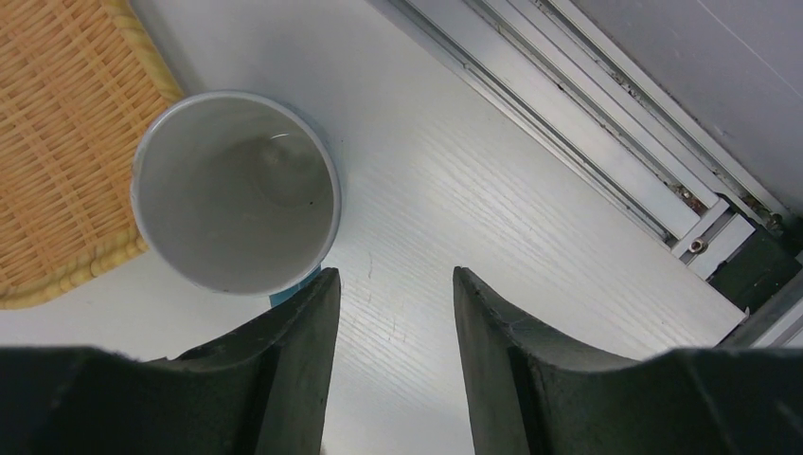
In the photo, the mug is found to the left of the gripper.
To center on the wicker plate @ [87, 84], the arm must translate left.
Moving straight along its axis, the tool tip reaches the level of the wicker plate after 129 mm.
The mug appears at a camera distance of 232 mm.
